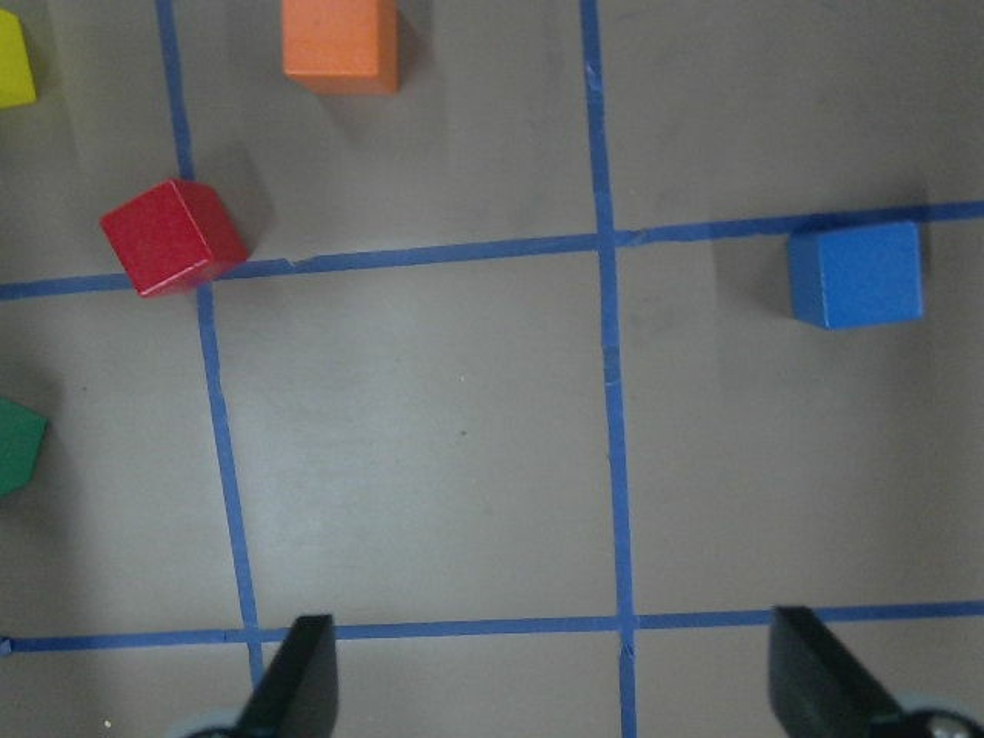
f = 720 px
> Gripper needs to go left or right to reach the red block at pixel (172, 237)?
It's left for the red block at pixel (172, 237).
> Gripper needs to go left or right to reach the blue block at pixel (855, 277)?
It's right for the blue block at pixel (855, 277).
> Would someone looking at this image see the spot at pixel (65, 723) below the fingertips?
Yes.
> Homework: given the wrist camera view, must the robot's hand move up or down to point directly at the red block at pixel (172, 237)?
Up, in the camera frame.
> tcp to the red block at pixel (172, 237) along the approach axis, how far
23.6 centimeters ahead.
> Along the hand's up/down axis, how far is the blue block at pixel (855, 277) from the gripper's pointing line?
Should be 8.1 centimeters up.
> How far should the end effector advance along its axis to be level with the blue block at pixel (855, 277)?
Approx. 21.5 centimeters.
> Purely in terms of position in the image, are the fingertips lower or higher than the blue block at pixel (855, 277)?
The fingertips are lower in the image.
